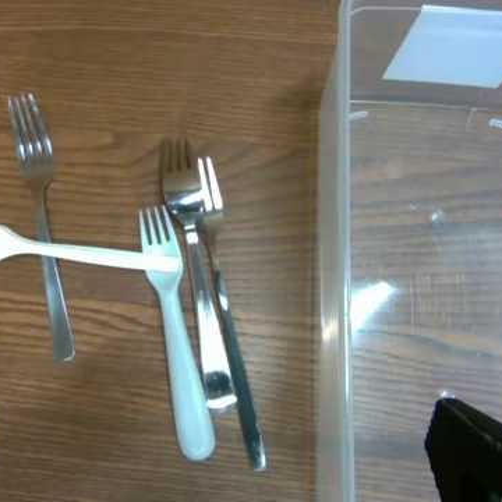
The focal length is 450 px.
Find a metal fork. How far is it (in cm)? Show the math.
Position in the image: (183, 190)
Edge pixels: (174, 141), (219, 412)
Size in the image = sqrt((219 - 174)**2 + (412 - 141)**2) = 275 px
Actual size ~ 18.7 cm
Distance from the camera = focal length * actual size / size in the image = 450 * 18.7 / 275 = 30.6 cm
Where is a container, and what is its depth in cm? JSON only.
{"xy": [485, 123], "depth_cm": 33.1}
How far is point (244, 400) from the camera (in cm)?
28.4
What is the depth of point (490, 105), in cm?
32.9
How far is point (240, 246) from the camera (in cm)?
30.9
